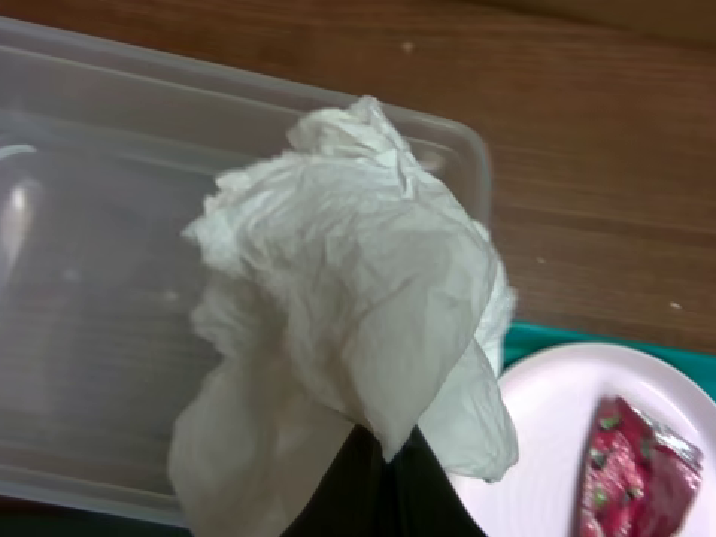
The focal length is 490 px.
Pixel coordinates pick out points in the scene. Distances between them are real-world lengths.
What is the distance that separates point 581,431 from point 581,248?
0.390 ft

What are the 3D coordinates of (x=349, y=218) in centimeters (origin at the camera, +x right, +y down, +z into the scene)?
(-0.2, -1.1, 11.2)

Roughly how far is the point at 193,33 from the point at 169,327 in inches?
8.23

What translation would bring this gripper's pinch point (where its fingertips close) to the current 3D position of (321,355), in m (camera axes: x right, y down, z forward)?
(-0.012, -0.016, 0.006)

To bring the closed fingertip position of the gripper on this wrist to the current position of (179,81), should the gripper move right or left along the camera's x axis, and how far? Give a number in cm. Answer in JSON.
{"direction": "left", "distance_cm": 8.7}

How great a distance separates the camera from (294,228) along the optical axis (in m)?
0.118

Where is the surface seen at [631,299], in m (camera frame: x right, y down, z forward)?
(0.183, 0.020, 0.311)

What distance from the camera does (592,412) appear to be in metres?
0.283

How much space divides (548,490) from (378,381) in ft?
0.789

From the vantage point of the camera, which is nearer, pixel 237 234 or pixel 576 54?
pixel 237 234

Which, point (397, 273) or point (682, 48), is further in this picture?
point (682, 48)

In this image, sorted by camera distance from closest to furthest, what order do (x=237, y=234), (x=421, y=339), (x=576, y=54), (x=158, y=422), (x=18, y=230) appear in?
(x=421, y=339), (x=237, y=234), (x=158, y=422), (x=18, y=230), (x=576, y=54)

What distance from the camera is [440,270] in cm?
10.0

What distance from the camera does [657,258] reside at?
0.319 metres

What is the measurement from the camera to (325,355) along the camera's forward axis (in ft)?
0.326

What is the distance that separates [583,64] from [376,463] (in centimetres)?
37.6

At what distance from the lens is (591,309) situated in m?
0.308

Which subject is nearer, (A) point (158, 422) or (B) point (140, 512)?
(B) point (140, 512)

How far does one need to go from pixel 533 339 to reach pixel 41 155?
328 mm

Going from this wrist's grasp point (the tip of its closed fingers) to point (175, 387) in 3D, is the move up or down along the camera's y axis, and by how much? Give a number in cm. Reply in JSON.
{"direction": "down", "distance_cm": 3.5}

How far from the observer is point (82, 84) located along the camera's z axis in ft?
0.815

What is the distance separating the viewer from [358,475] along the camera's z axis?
6.9 centimetres

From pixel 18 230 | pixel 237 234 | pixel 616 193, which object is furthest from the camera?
pixel 616 193

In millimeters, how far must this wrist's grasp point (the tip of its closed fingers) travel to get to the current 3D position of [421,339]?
22

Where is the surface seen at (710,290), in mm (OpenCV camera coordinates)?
(241, 15, 314)

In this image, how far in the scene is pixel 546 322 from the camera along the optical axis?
30.5 centimetres

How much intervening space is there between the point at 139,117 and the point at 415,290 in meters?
0.242
